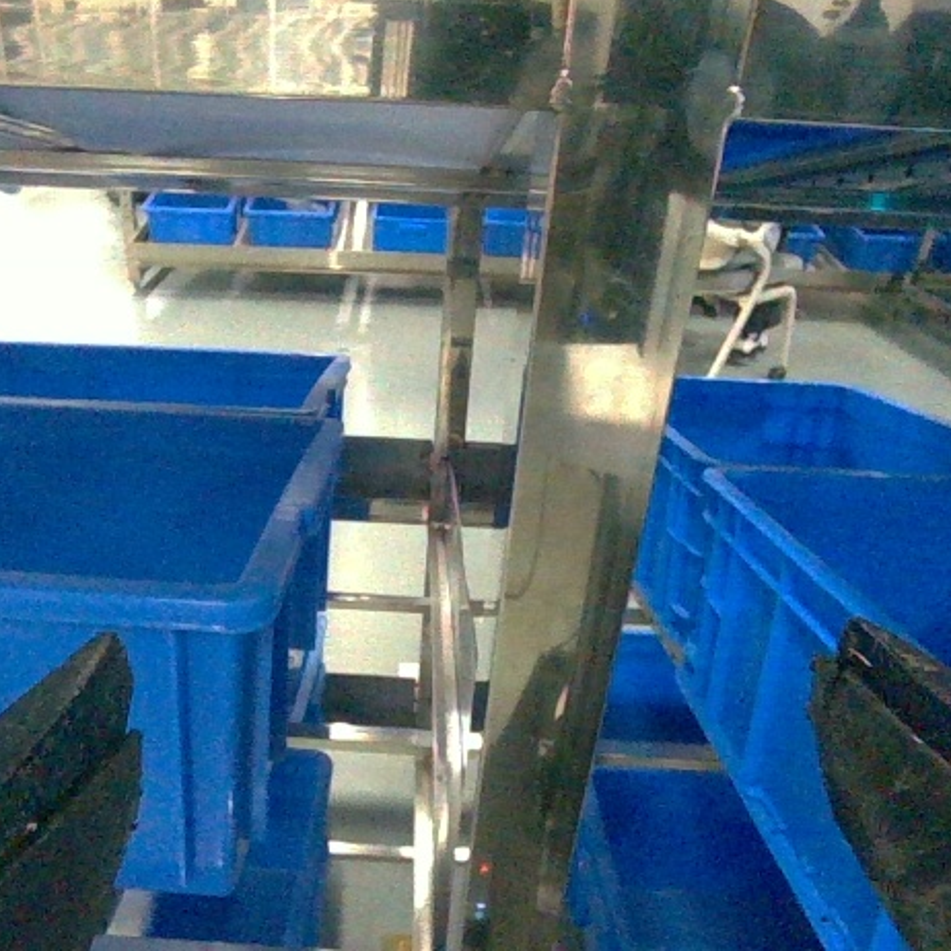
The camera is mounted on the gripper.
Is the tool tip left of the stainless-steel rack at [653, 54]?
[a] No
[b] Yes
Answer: b
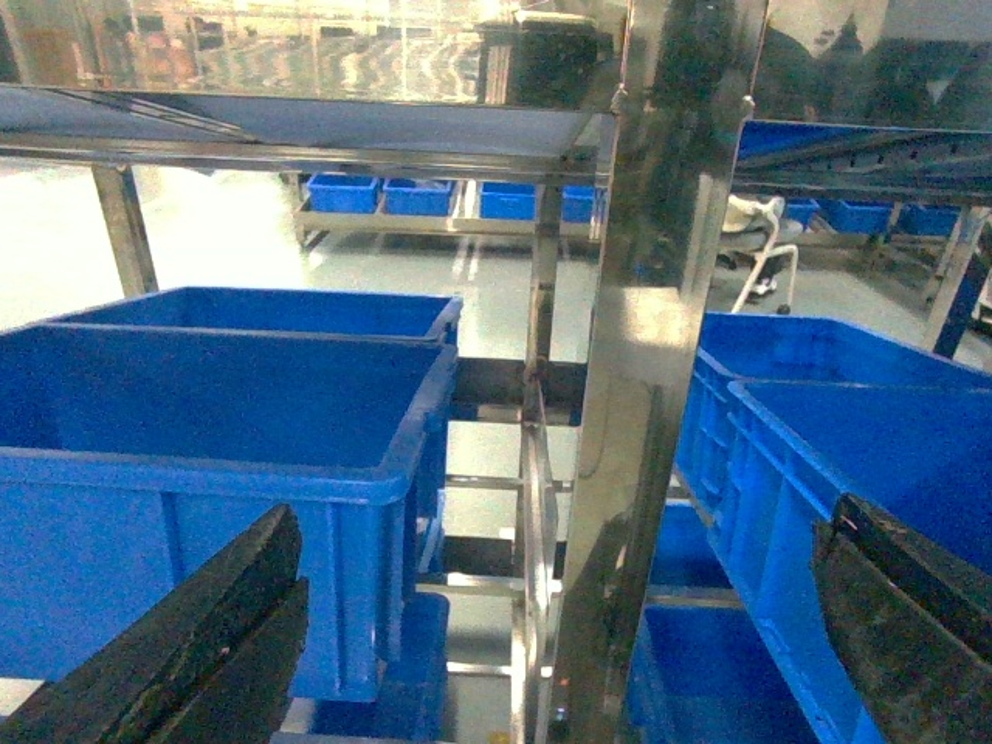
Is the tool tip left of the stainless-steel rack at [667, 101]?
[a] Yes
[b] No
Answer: a
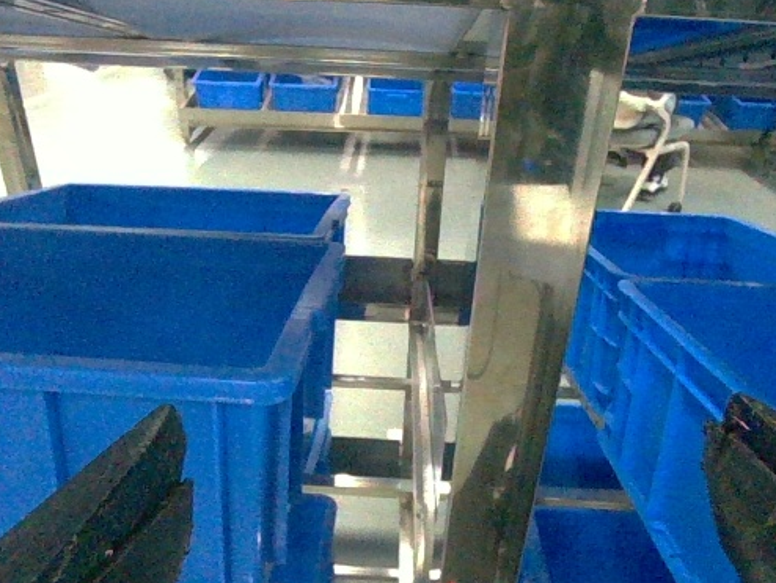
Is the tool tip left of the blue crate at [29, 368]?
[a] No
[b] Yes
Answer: a
